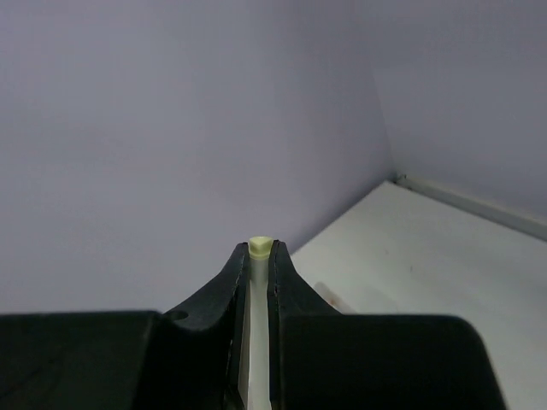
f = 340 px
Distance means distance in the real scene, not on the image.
The vector from pixel (166, 294) to pixel (120, 212) has a length of 15.7 cm.
Looking at pixel (3, 275) and pixel (166, 294), the camera sits closer to pixel (3, 275).
As for pixel (161, 229) and pixel (309, 172), the farther away is pixel (309, 172).
